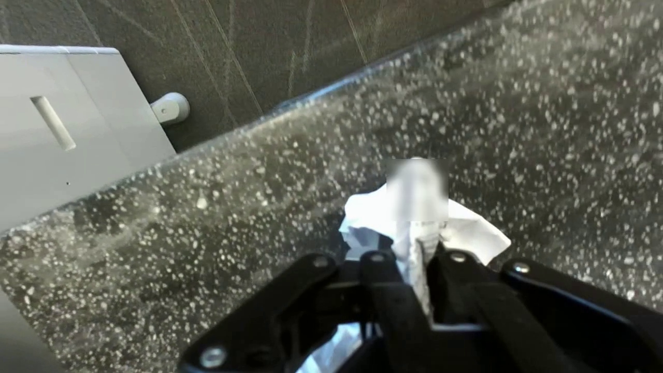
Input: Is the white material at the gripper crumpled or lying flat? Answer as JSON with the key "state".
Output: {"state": "crumpled"}
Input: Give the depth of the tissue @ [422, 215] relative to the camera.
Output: 14.3 cm
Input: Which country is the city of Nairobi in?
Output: Nairobi is in Kenya.
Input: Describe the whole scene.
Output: A black gripper is holding a crumpled white piece of something like tissue or paper over a dark, white-speckled surface. At the left is part of a pale grey or white object with a slot in it and a small white rounded part sticking out. A dark grey area with light streaks runs along the top.
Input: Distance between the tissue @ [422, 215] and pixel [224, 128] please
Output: 97.9 cm
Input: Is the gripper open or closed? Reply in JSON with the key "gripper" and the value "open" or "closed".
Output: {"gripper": "closed"}
